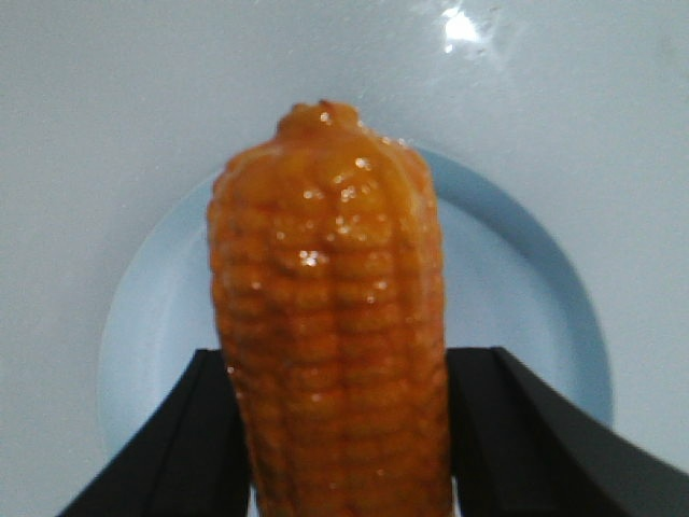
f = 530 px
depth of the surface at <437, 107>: 214 millimeters
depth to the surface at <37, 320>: 216 millimeters
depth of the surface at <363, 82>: 216 millimeters
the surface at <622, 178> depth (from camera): 209 millimeters
